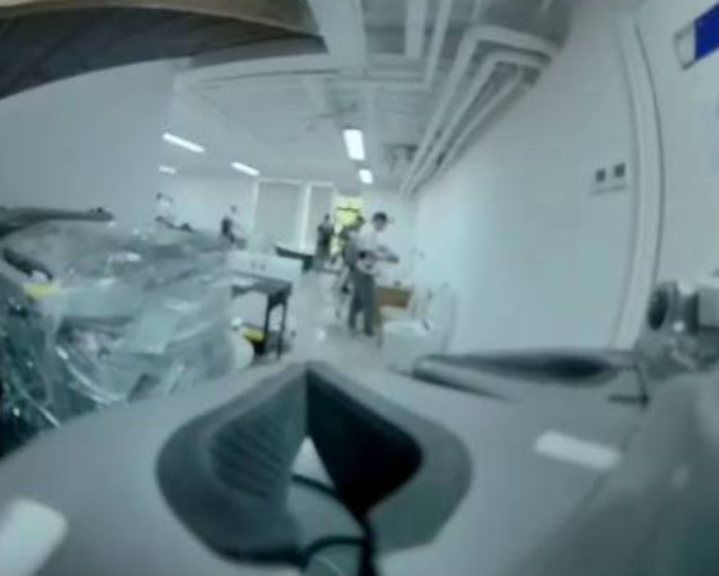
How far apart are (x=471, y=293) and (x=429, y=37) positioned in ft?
6.43

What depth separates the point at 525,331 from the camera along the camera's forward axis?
1.41 m

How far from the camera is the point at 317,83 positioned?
6.067ft

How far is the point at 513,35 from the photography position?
2.912 feet

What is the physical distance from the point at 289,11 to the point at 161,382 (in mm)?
1413

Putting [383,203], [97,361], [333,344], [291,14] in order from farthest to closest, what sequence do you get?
1. [383,203]
2. [333,344]
3. [291,14]
4. [97,361]

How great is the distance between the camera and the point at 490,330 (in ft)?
6.07

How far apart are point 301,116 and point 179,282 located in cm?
302.2

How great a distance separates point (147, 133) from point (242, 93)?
1369mm

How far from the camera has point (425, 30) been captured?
1.07 m

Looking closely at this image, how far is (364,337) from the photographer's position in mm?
3439

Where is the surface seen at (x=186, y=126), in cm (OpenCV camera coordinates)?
(-237.3, -221.9, 269.8)

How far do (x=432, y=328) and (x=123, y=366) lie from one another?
2714mm

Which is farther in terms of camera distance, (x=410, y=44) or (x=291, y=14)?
(x=410, y=44)

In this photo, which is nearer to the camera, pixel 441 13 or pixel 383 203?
pixel 441 13

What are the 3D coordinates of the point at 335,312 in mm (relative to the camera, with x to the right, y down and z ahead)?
(-375, 390, 4172)

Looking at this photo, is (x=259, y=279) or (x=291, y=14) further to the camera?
(x=259, y=279)

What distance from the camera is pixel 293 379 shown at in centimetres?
9.7

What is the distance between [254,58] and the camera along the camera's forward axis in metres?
1.31

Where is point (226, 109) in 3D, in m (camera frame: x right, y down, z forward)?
(-1.599, -2.214, 2.504)

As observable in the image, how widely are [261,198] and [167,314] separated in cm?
417.3

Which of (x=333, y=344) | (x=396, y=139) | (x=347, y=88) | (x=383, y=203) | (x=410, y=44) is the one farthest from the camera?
(x=383, y=203)

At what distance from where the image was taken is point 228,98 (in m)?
2.25
